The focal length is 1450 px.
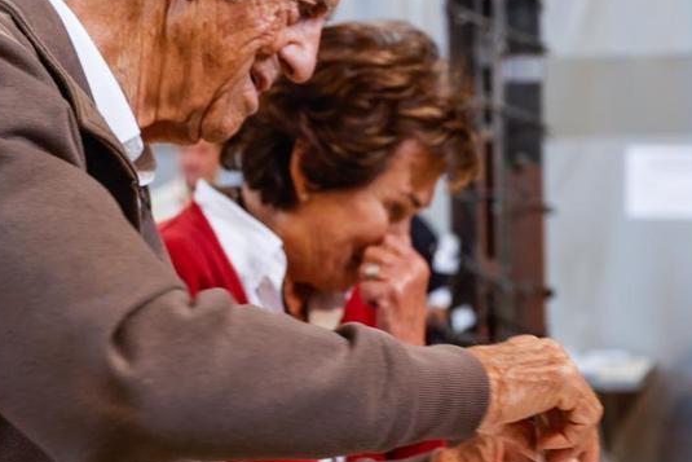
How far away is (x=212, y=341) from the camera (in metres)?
0.92

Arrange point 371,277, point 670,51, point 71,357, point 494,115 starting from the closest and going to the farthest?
point 71,357 < point 371,277 < point 494,115 < point 670,51

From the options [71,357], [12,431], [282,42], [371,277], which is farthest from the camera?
[371,277]

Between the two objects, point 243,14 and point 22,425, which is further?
point 243,14

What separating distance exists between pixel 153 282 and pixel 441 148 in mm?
1101

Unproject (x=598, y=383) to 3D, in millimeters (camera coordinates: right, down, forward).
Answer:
(983, 595, 5601)

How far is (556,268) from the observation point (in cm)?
609

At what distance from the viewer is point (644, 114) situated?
5981 mm

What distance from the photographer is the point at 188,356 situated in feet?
2.95

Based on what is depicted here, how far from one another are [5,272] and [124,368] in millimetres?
95

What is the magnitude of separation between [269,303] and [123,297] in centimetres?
95

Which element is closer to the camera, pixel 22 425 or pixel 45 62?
pixel 22 425

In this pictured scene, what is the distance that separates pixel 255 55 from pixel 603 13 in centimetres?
490

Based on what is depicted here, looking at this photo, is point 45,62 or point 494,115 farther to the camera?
point 494,115

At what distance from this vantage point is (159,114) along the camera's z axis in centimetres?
126

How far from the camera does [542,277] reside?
262cm

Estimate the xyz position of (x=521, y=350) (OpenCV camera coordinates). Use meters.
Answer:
(0.14, 0.10, 1.16)

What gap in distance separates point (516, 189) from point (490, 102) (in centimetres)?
18

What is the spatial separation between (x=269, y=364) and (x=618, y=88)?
5258 mm

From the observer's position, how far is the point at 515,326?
2.56 m

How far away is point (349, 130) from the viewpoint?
190 cm

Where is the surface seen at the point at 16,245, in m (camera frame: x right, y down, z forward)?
(-0.20, 0.01, 0.90)

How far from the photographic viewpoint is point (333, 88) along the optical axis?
1.90 meters
